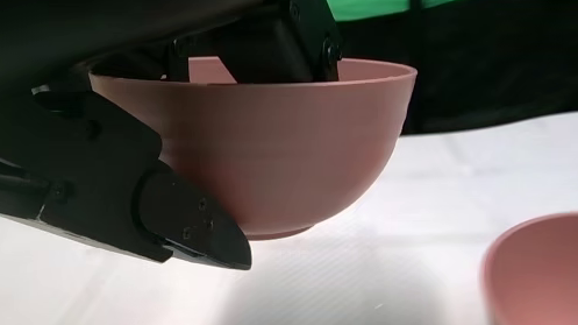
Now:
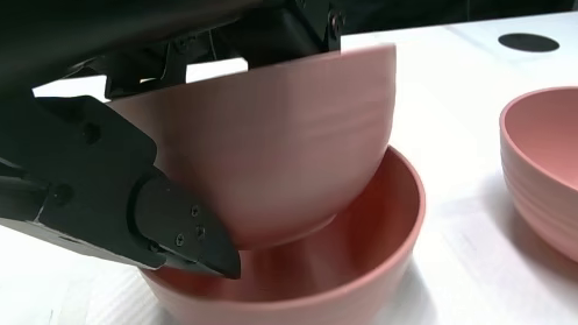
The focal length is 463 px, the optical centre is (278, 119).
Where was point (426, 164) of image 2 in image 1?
out of view
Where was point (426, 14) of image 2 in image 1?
out of view
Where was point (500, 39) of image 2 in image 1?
out of view
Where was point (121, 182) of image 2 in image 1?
on the gripper
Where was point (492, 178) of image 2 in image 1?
out of view
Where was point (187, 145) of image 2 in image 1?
moved
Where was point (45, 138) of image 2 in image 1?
on the gripper
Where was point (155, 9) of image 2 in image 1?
on the gripper
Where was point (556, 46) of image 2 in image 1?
out of view
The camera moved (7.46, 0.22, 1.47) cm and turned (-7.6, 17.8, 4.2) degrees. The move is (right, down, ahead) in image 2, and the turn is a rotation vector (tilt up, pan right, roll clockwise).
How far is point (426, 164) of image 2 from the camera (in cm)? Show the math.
Same point in image 1: out of view, so can't triangulate
Depth ≈ 30.1 cm
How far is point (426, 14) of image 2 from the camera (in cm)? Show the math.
Same point in image 1: out of view, so can't triangulate
Depth ≈ 85.4 cm
